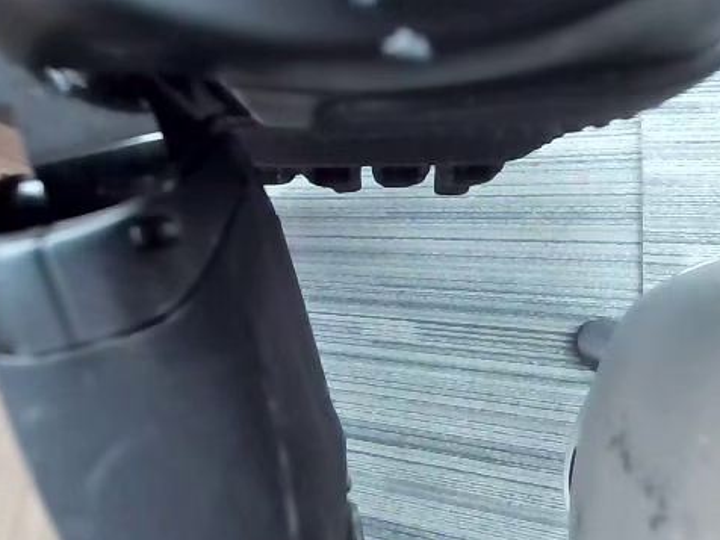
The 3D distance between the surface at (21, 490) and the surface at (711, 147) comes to 104 cm.
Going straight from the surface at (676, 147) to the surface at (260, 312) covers 66 cm.
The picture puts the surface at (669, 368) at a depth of 6 cm.
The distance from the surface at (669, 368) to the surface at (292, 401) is 5 cm.
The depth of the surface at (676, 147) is 57 cm.
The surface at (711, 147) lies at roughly 55 cm from the camera.
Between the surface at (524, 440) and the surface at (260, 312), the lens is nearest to the surface at (260, 312).
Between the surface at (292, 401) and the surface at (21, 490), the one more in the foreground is the surface at (292, 401).
